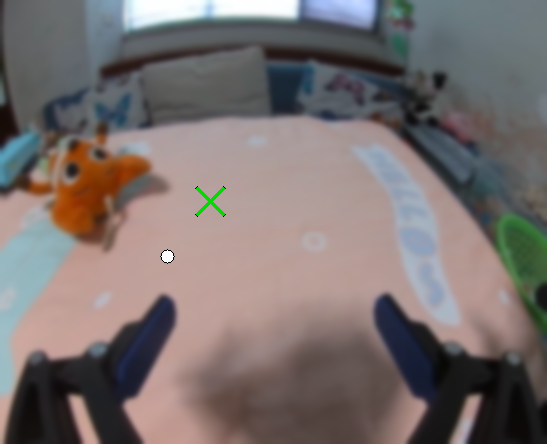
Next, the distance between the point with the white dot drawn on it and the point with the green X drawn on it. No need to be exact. From the point with the white dot drawn on it to the point with the green X drawn on it it is 10 cm.
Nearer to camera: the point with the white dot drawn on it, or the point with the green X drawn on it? Of the point with the white dot drawn on it and the point with the green X drawn on it, the camera is closer to the point with the white dot drawn on it.
